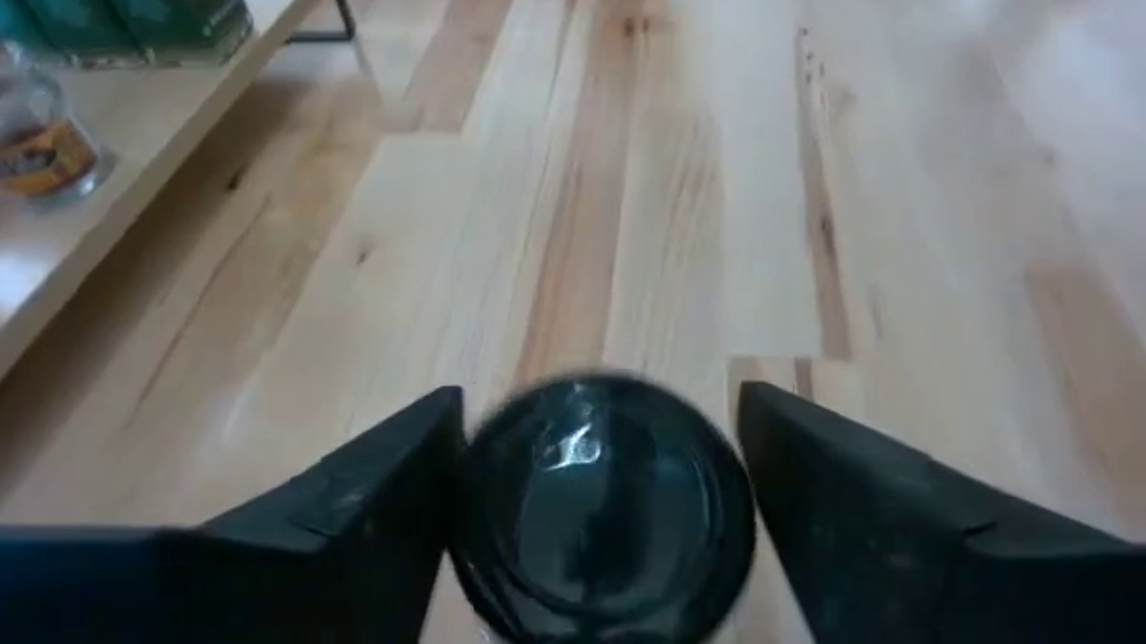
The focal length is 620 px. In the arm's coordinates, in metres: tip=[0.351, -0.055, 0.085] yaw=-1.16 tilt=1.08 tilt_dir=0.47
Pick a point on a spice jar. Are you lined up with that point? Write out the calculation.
Spice jar: at (14, 128)
Spot straight below the gripper: (595, 414)
Offset right in the picture ≈ -0.206 m
Offset up in the picture ≈ 0.140 m
Picture right, in the arm's axes = (cos(yaw), sin(yaw)) = (cos(-1.16), sin(-1.16)) = (0.399, -0.917)
Picture up, in the arm's axes = (-sin(yaw), cos(yaw)) = (0.917, 0.399)
Move = offset right × picture right + offset up × picture up = -0.206 × (0.399, -0.917) + 0.140 × (0.917, 0.399) = (0.046, 0.245) m
Goal = tip + move = (0.351, -0.055) + (0.046, 0.245) = (0.397, 0.190) m
Length of the move = √(0.046² + 0.245²) = 0.249 m
Lined up (within 0.02 m)? 0.249 ≥ 0.02, so no
